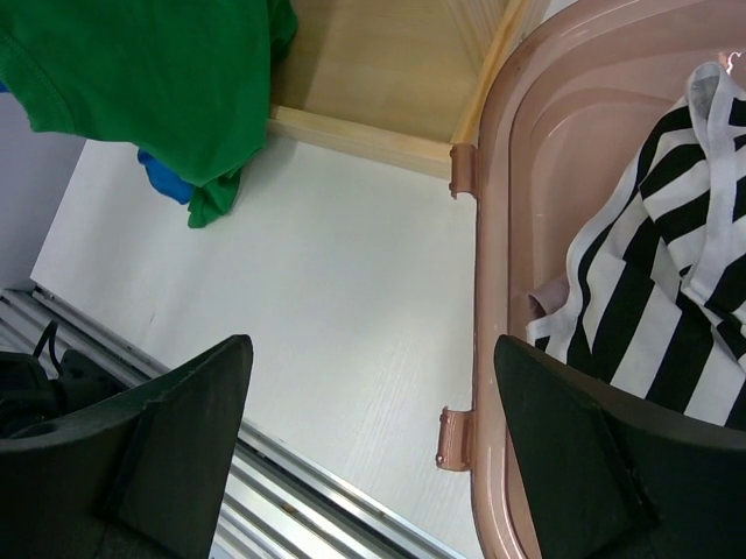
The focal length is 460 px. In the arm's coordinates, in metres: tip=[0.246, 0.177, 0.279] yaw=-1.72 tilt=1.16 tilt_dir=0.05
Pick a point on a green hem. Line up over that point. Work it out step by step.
Green hem: pixel (37, 96)
Going straight down, the gripper lands at: (479, 370)
Gap right in the picture ~ -0.256 m
Gap up in the picture ~ 0.184 m
Picture right, in the arm's axes = (cos(yaw), sin(yaw)) = (cos(-1.72), sin(-1.72)) = (-0.149, -0.989)
Picture up, in the arm's axes = (-sin(yaw), cos(yaw)) = (0.989, -0.149)
Move = gap right * picture right + gap up * picture up = -0.256 * (-0.149, -0.989) + 0.184 * (0.989, -0.149) = (0.220, 0.226) m
Target = tip + move = (0.246, 0.177) + (0.220, 0.226) = (0.466, 0.403) m
Length of the move = sqrt(0.220**2 + 0.226**2) = 0.315 m
Lined up before the move (within 0.02 m)? 0.315 >= 0.02, so no
